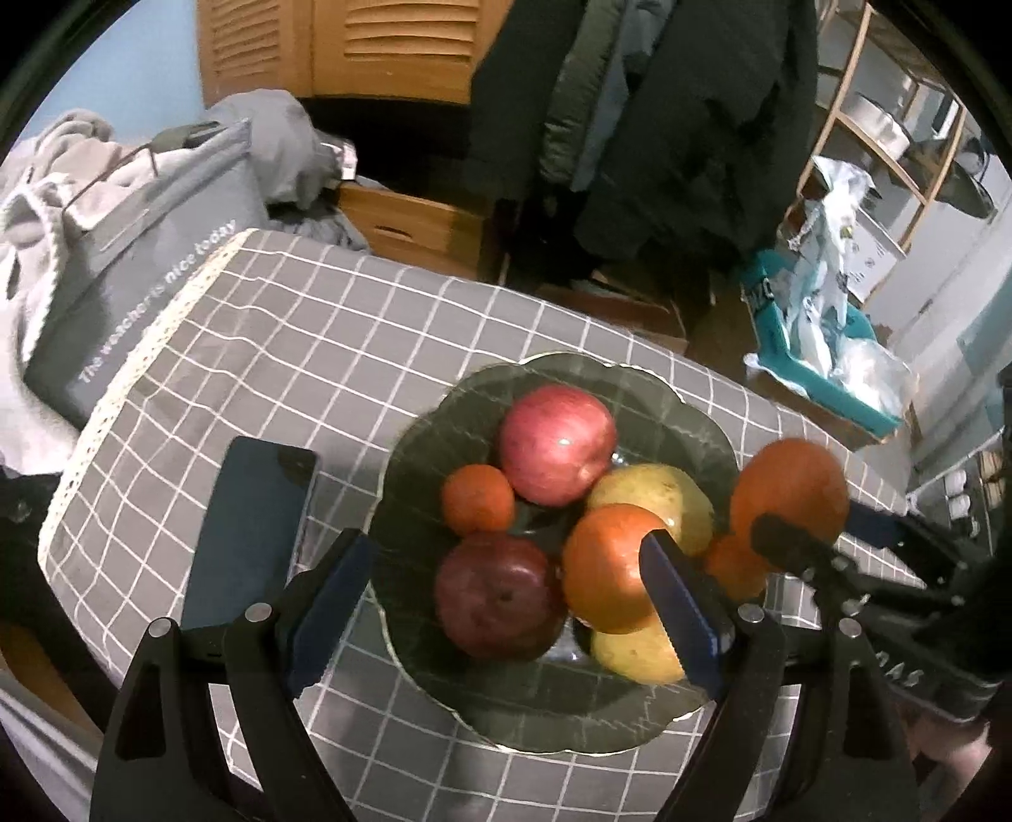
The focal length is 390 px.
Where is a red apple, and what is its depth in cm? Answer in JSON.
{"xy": [556, 435], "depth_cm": 20.3}
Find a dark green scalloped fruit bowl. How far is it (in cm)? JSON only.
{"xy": [553, 703], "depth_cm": 19.0}
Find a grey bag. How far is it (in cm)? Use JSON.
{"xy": [212, 212], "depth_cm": 26.3}
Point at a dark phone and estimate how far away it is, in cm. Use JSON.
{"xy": [251, 532], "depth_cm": 20.2}
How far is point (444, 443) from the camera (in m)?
0.23
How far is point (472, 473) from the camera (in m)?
0.22
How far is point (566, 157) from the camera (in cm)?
40.6
